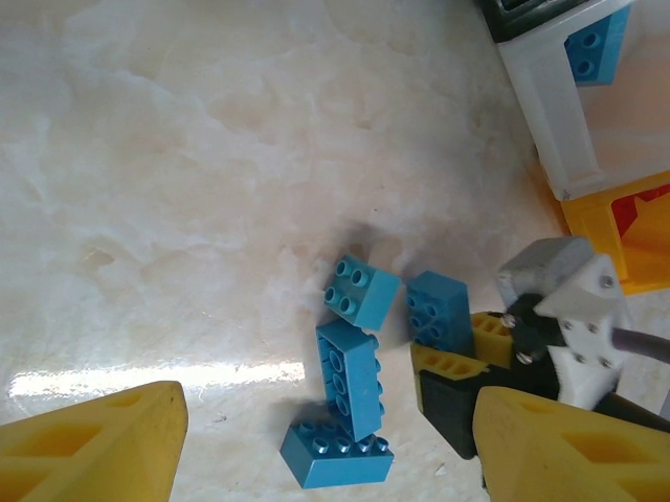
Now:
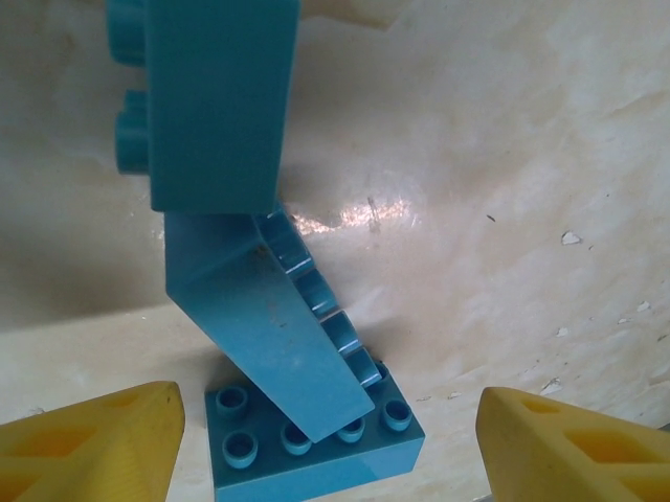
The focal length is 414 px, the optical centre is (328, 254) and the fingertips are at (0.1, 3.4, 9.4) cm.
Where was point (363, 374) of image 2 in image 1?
[379, 408]
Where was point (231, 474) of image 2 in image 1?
[319, 454]
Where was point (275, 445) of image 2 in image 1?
[335, 445]
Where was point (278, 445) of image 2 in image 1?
[336, 445]
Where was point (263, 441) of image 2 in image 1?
[330, 443]
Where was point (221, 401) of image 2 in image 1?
[304, 426]
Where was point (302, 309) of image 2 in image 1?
[374, 367]
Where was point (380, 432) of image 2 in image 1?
[375, 449]
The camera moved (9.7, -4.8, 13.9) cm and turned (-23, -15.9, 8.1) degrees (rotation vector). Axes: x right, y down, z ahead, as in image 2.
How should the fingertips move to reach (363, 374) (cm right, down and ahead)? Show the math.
In image 1: (379, 408)
Lens distortion: small
Corrected for the turn = (379, 408) rotated by (23, 15.9, -8.1) degrees = (507, 223)
Shift in y = 223 - 374 = -151 px
Pixels from centre = 223 - 254 = -31 px
Depth = (focal length * move down - pixels from centre * move ahead) / shift = (414 * (-4.8) - (-31) * 13.9) / (-151) = (-1987.2 - (-430.9)) / (-151) = -1556.3 / (-151) = 10.3 cm
Right of the camera = (x - centre x) * depth / focal length = (363 - 328) * 10.3 / 414 = 0.9 cm
Down from the camera = (y - centre y) * depth / focal length = (374 - 254) * 10.3 / 414 = 3.0 cm
Offset = (right, down, depth) - fingertips = (0.9, 3.0, 10.3) - (0.1, 3.4, 9.4) = (0.8, -0.4, 0.9) cm
Would the fingertips close on that exact spot? maybe
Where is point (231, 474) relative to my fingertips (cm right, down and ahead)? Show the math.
In image 1: (319, 454)
Lens distortion: small
Corrected for the turn = (319, 454) rotated by (23, 15.9, -8.1) degrees = (448, 269)
Shift in x = 448 - 231 = 217 px
Pixels from centre = 448 - 328 = 120 px
Depth = (focal length * move right - pixels from centre * move ahead) / shift = (414 * 9.7 - 120 * 13.9) / 217 = (4015.8 - 1668) / 217 = 2347.8 / 217 = 10.8 cm
Right of the camera = (x - centre x) * depth / focal length = (231 - 328) * 10.8 / 414 = -2.5 cm
Down from the camera = (y - centre y) * depth / focal length = (474 - 254) * 10.8 / 414 = 5.7 cm
Offset = (right, down, depth) - fingertips = (-2.5, 5.7, 10.8) - (0.1, 3.4, 9.4) = (-2.6, 2.3, 1.4) cm
Would the fingertips close on that exact spot? no
